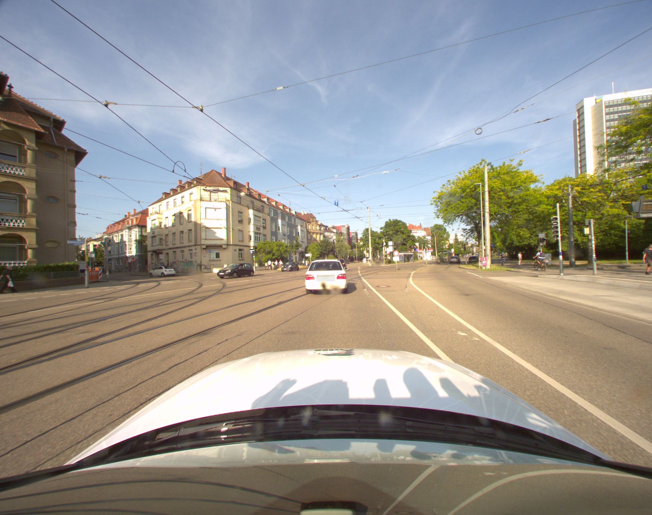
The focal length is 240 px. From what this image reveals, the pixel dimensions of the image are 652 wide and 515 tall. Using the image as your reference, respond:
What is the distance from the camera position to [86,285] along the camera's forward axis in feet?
64.1

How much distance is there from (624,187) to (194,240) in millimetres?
53113

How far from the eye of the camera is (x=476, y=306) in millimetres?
7125

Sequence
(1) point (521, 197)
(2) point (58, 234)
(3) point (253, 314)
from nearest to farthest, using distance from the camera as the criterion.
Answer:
(3) point (253, 314) → (2) point (58, 234) → (1) point (521, 197)

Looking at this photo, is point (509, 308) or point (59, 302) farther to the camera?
point (59, 302)

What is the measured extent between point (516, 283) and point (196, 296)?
15.3 meters

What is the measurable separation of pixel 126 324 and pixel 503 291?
1278 cm

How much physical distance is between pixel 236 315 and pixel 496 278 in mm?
15221

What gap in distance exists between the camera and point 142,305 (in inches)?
351

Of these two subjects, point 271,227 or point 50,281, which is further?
point 271,227

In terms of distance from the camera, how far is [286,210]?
2720 inches

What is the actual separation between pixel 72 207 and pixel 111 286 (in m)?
11.0

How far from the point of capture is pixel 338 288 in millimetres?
9249

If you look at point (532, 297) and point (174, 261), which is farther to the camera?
point (174, 261)

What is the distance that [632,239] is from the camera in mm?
37395

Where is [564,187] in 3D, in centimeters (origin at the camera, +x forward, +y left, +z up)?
(2671, -2560, 742)

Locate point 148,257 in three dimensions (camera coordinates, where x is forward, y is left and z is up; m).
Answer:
(52.42, 39.08, -0.37)

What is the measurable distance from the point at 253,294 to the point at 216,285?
6.51 m

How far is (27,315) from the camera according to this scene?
7.79 m

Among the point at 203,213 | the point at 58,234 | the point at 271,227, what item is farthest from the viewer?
the point at 271,227

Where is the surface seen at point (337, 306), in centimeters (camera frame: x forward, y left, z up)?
(767, -22, -156)

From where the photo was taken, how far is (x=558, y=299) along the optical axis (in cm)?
798

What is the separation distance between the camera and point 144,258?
190 ft
